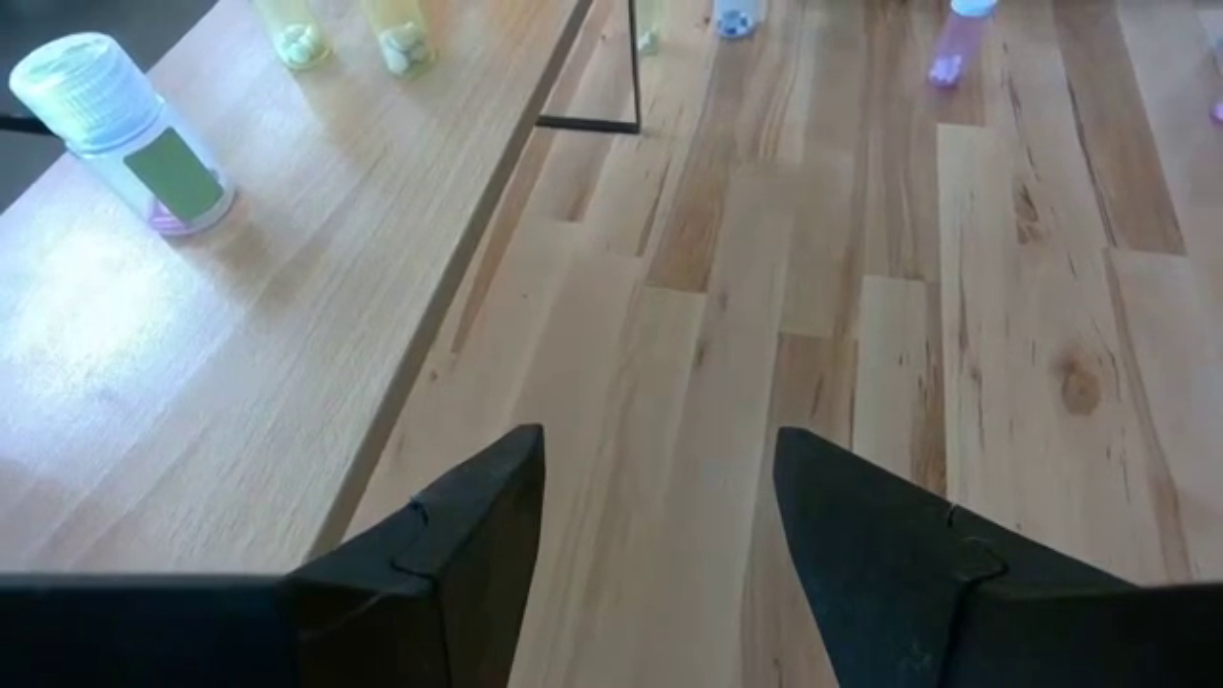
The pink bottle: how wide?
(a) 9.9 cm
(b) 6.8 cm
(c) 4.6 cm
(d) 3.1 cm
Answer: (d)
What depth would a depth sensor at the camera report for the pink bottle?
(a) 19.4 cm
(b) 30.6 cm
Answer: (a)
